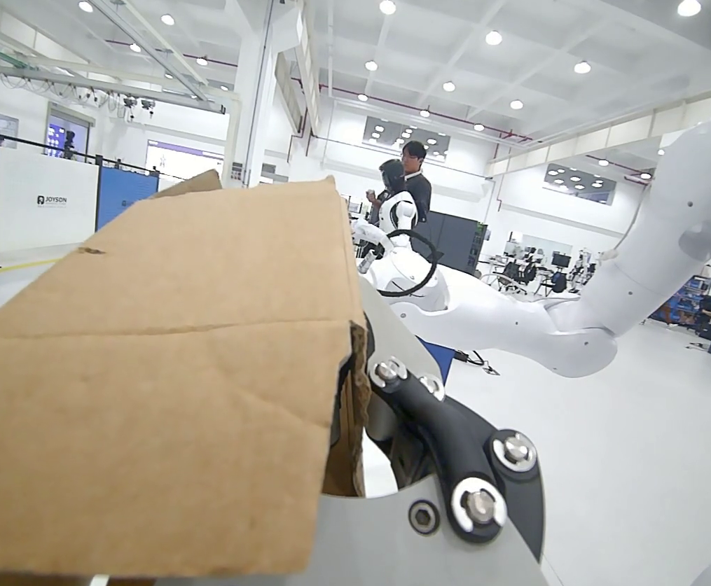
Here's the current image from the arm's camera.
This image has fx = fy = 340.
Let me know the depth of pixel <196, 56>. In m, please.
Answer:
6.578 meters
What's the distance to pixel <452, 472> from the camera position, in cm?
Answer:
6.6 centimeters
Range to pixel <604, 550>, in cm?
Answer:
132.6 centimeters
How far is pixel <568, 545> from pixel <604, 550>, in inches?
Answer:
6.3 inches
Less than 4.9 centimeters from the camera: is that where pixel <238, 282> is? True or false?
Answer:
false
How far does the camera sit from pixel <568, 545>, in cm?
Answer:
133.2 centimeters
